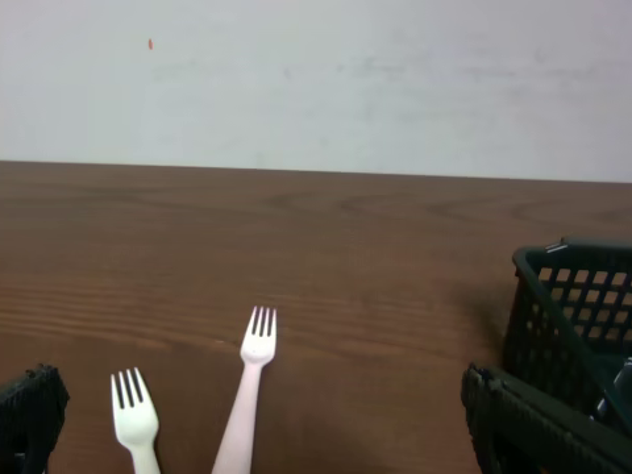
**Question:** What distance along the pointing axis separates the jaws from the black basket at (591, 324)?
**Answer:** 17.6 cm.

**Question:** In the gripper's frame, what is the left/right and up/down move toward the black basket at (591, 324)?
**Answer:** Go 23.9 cm to the right and 11.8 cm down.

